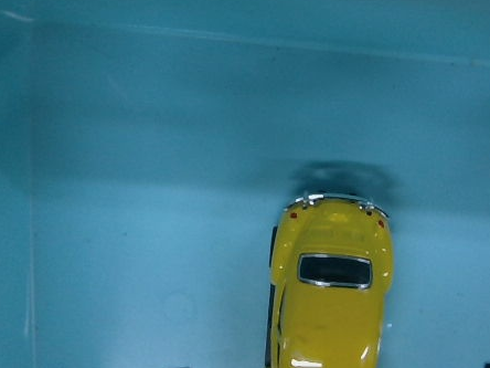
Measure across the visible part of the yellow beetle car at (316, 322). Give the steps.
Actual span: about 4.2 cm
Edge pixels: (268, 319), (381, 327)
Span in pixels = sqrt((381 - 268)^2 + (327 - 319)^2) = 113 px
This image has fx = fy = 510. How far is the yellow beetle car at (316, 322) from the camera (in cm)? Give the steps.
Depth = focal length * actual span / span in pixels = 510 * 4.2 / 113 = 19.0 cm
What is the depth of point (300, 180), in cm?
20.6
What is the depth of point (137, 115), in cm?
20.2
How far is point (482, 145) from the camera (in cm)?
20.1
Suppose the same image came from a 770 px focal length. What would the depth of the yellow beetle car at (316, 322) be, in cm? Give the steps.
Depth = focal length * actual span / span in pixels = 770 * 4.2 / 113 = 28.6 cm
